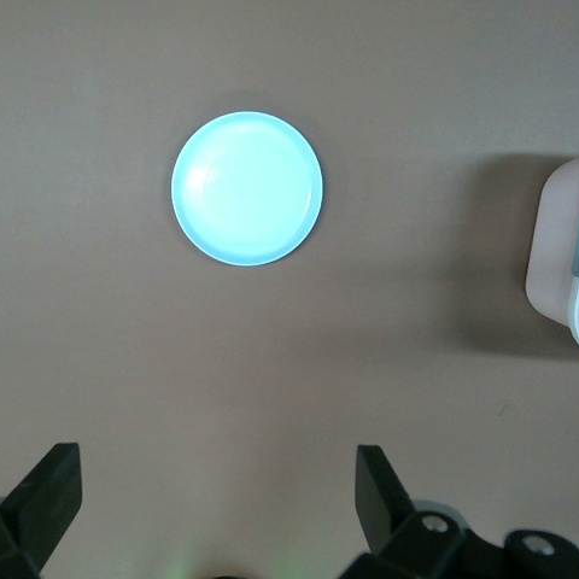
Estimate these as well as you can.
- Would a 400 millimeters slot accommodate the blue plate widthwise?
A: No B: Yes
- B
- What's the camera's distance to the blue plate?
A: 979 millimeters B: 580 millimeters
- B
